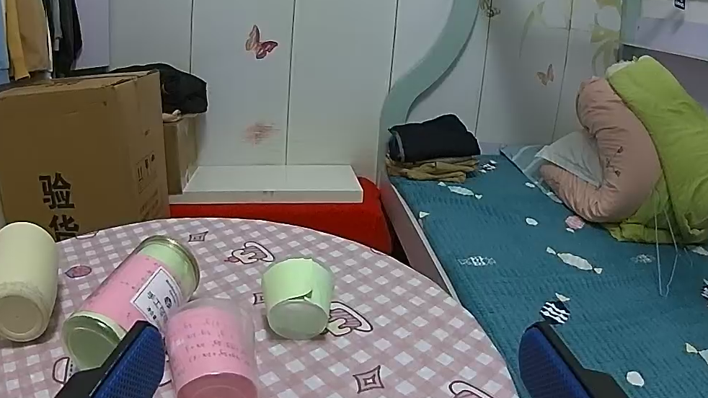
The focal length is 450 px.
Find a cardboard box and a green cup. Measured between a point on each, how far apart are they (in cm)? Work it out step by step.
Cardboard box: pixel (79, 151), depth ≈ 98.8 cm
Green cup: pixel (295, 287), depth ≈ 34.7 cm
Offset across the image ≈ 65.0 cm
Depth offset = 98.8 − 34.7 = 64.1 cm
Total distance = √(offset across the image² + depth offset²) = √(65.0² + 64.1²) = 91.3 cm
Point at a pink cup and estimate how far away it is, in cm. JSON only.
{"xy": [208, 332], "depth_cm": 28.2}
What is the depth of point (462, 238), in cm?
117.6
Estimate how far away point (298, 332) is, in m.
0.357
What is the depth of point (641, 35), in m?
1.621
